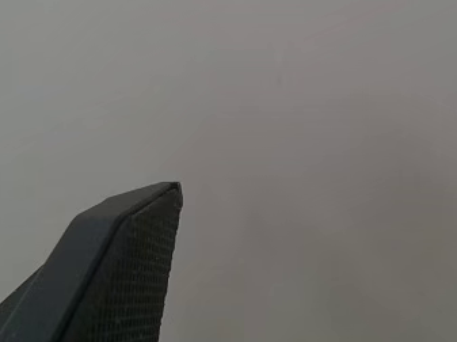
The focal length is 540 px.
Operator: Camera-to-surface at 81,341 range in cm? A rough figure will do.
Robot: The surface at 81,341 is at a depth of 6 cm.
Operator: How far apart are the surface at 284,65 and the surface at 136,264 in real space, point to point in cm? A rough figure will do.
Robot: In the real scene, the surface at 284,65 and the surface at 136,264 are separated by 11 cm, point to point.
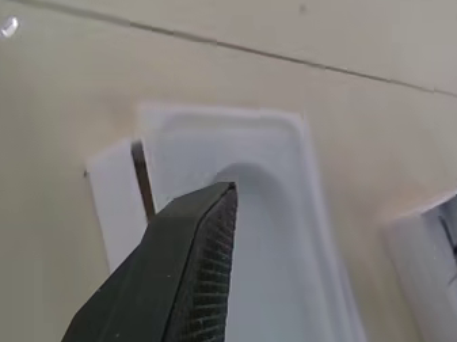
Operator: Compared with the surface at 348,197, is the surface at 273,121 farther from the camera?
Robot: No.
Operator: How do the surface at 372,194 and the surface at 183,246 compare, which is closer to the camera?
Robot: Of the surface at 372,194 and the surface at 183,246, nearest the camera position is the surface at 183,246.
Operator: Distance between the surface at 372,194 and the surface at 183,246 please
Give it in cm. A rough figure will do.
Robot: From the surface at 372,194 to the surface at 183,246 it is 22 cm.
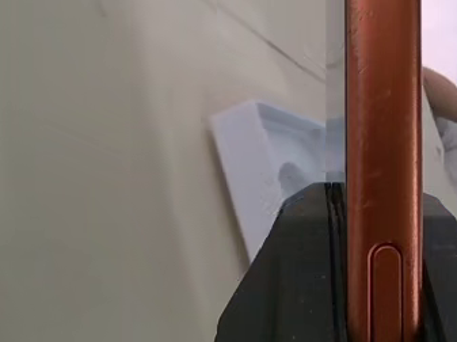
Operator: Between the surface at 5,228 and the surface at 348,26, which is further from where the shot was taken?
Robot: Looking at the surface at 348,26 and the surface at 5,228, the one further back is the surface at 5,228.
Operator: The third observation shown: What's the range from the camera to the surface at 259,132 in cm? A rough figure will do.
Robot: The surface at 259,132 has a depth from the camera of 27 cm.
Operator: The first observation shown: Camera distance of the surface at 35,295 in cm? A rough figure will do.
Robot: The surface at 35,295 sits 7 cm from the camera.
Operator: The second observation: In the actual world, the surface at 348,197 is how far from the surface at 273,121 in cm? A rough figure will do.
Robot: Between the surface at 348,197 and the surface at 273,121, the distance is 7 cm.
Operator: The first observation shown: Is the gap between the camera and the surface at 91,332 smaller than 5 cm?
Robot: No.
